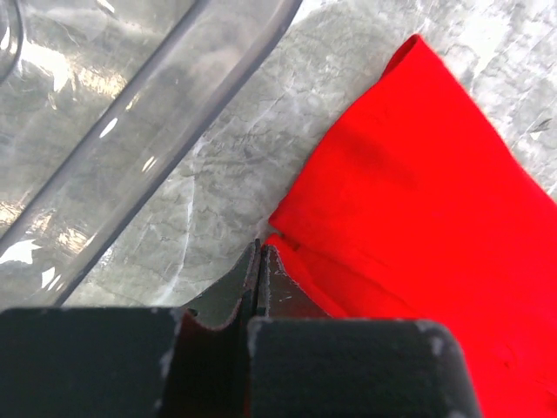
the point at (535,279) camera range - 0.214 metres
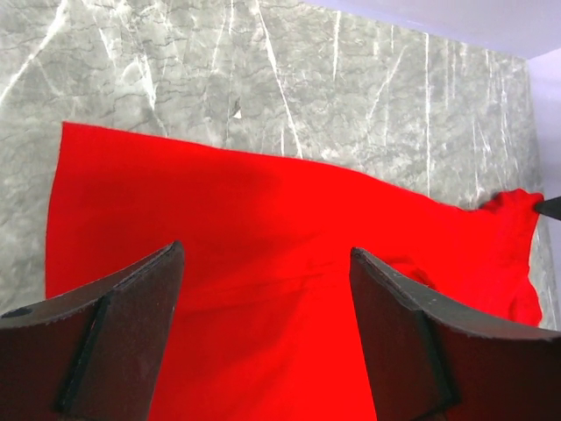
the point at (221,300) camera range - 0.219 metres
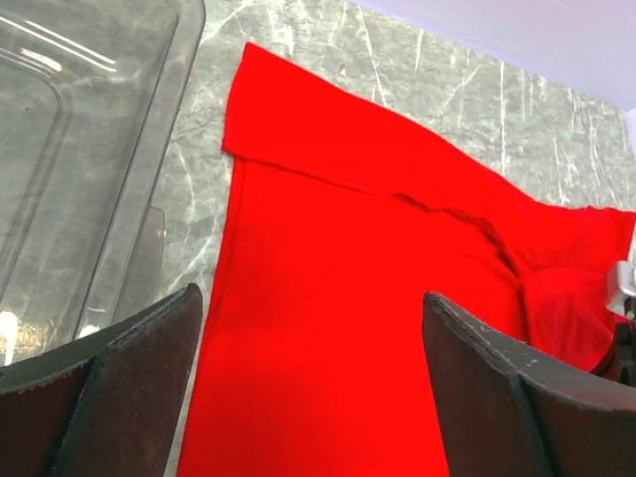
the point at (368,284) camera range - 0.401 metres
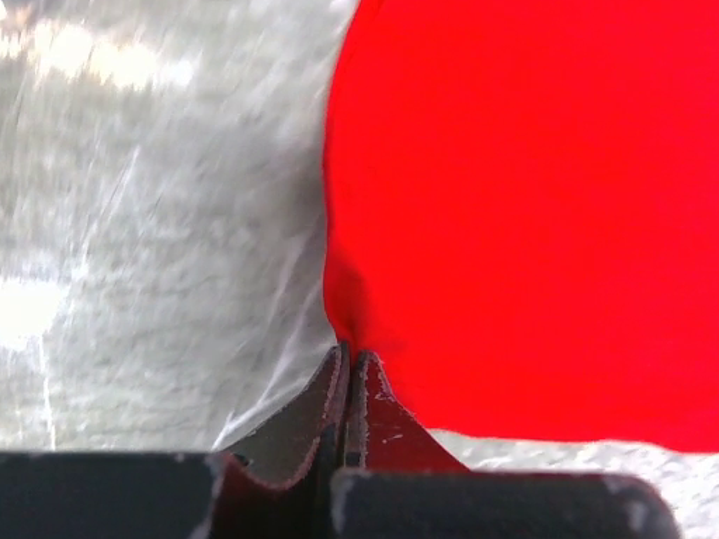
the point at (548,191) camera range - 0.228 metres
